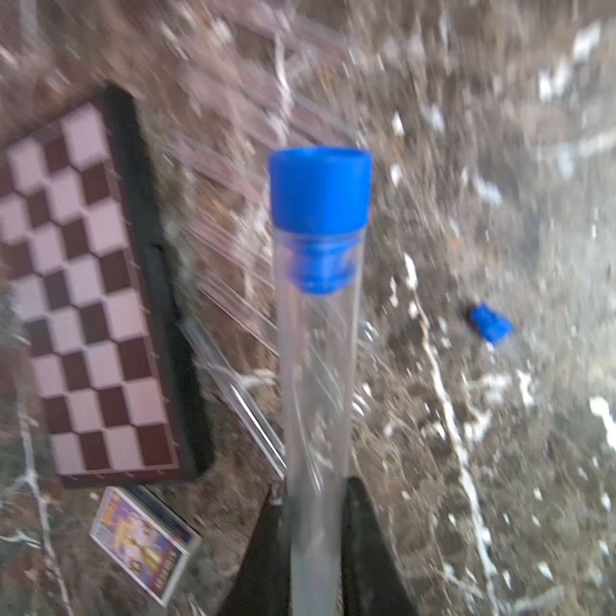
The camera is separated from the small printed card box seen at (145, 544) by 28.8 cm.
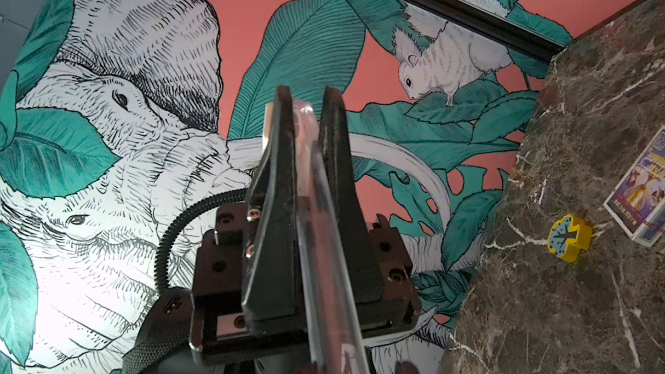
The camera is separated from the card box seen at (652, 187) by 32.7 cm.
